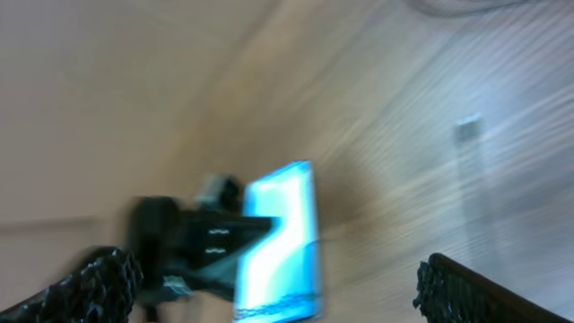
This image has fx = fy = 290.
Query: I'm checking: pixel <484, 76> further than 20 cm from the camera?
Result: Yes.
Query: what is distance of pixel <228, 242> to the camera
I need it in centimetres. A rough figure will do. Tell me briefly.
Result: It's about 28 cm away.
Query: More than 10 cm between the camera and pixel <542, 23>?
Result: Yes.
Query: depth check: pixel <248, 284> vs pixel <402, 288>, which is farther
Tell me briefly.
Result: Pixel <402, 288> is further.
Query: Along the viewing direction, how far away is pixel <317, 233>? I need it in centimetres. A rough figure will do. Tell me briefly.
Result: Estimated at 45 cm.
